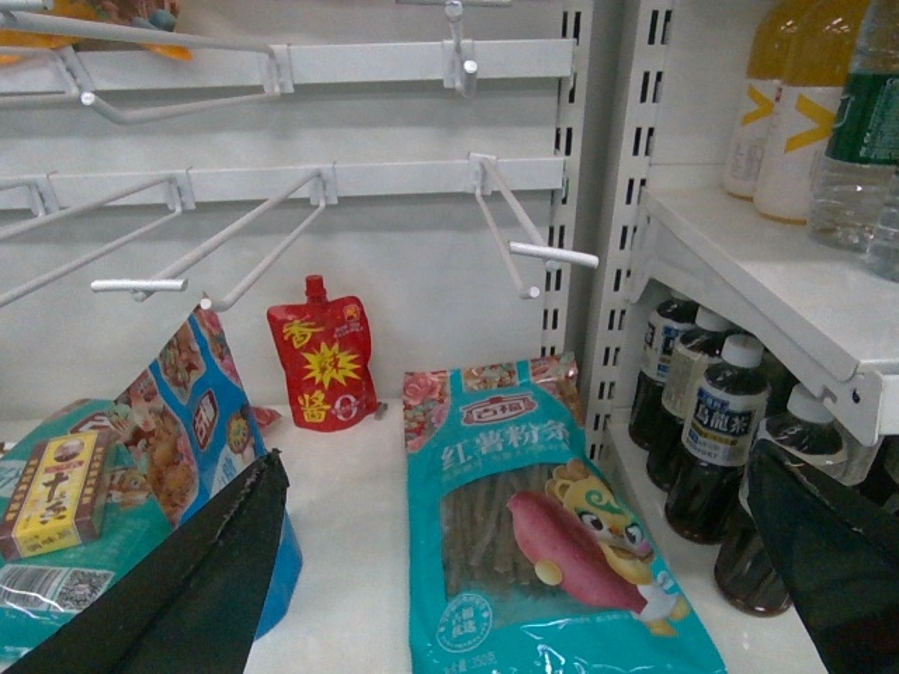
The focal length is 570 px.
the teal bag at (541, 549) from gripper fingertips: 34 centimeters
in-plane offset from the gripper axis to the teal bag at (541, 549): right: 5 centimeters; down: 27 centimeters
